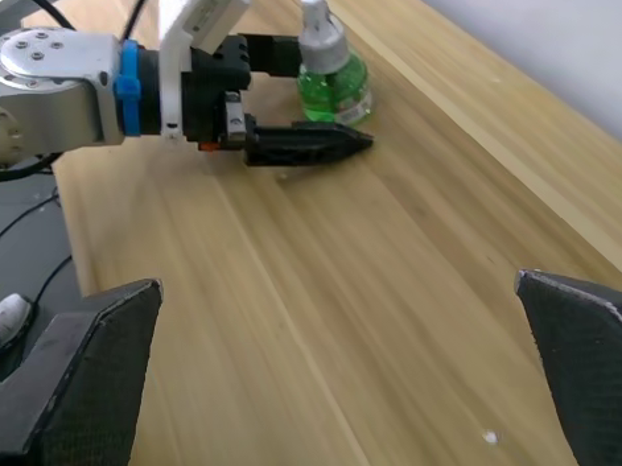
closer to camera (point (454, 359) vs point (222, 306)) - point (454, 359)
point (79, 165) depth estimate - 37 centimetres
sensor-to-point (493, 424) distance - 21 centimetres
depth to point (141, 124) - 29 centimetres
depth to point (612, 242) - 24 centimetres
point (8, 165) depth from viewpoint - 27 centimetres
